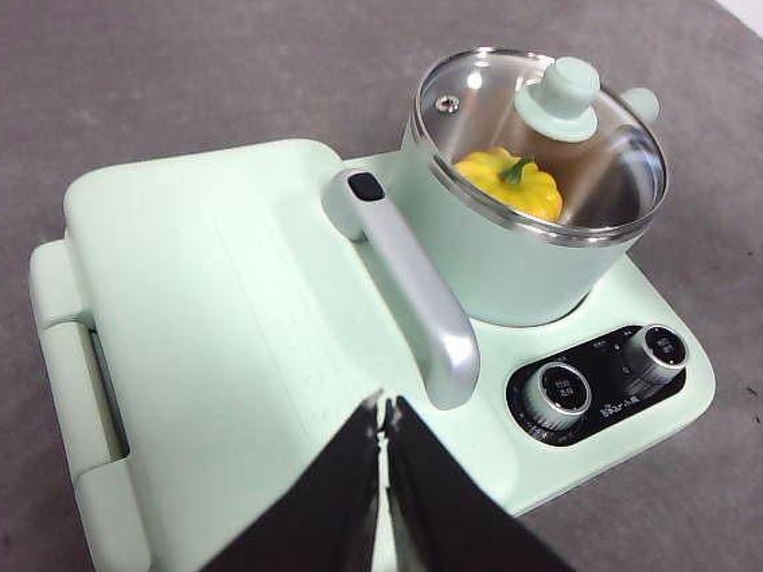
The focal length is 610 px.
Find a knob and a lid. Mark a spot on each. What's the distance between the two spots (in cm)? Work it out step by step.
Knob: at (557, 395), depth ≈ 33.9 cm
Lid: at (545, 108), depth ≈ 34.0 cm
Difference across the image ≈ 15.9 cm
Depth difference = 34.0 - 33.9 = 0.1 cm
Total distance = √(difference across the image² + depth difference²) = √(15.9² + 0.1²) = 15.9 cm
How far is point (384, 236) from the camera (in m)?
0.306
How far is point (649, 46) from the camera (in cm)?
77.4
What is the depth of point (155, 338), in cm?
28.9
